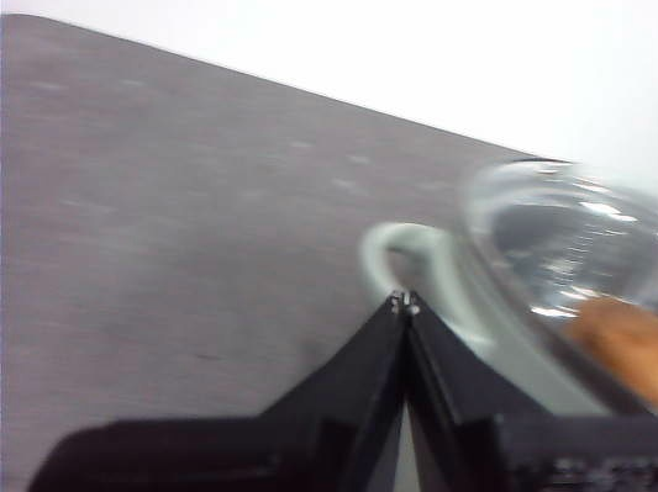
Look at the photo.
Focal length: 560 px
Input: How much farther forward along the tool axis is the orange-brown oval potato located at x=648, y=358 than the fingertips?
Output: 12.2 cm
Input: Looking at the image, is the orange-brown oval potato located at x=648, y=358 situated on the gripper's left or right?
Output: Right
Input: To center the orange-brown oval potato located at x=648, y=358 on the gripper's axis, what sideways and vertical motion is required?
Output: Right by 12.3 cm and down by 10.4 cm
